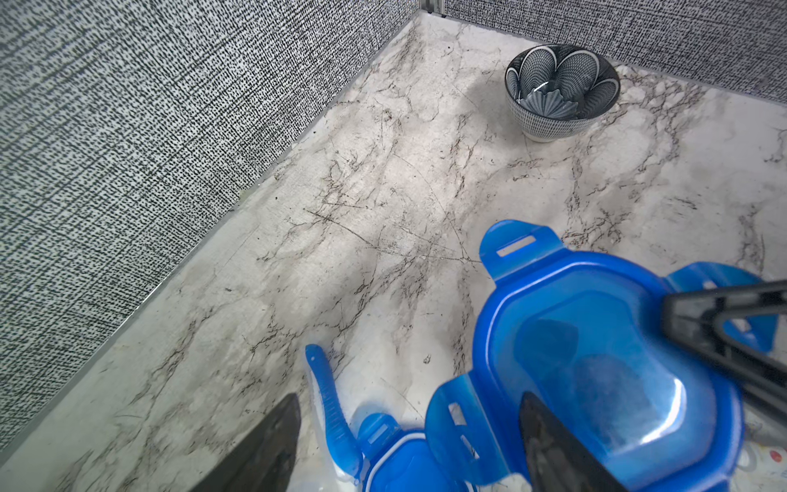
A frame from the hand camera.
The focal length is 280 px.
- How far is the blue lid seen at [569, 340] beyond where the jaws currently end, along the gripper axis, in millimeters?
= 19
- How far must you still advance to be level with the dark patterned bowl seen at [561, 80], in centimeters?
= 31.1
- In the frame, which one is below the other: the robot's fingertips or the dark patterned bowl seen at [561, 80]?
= The robot's fingertips.
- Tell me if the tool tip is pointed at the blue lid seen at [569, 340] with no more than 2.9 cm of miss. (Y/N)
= N.
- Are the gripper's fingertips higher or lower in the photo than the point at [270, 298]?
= Lower.
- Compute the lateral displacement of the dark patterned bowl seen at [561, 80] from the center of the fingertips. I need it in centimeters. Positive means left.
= -18.8
